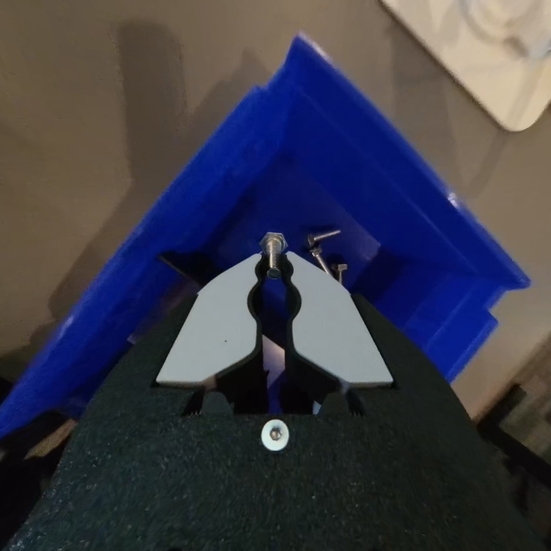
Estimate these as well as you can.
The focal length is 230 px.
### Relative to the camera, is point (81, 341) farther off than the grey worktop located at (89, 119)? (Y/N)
N.

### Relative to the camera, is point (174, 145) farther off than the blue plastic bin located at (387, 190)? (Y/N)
Y.

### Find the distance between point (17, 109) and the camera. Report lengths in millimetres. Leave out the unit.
189

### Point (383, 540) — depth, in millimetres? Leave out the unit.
36

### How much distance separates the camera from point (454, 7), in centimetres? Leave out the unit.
22.0

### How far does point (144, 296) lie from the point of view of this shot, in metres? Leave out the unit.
0.184

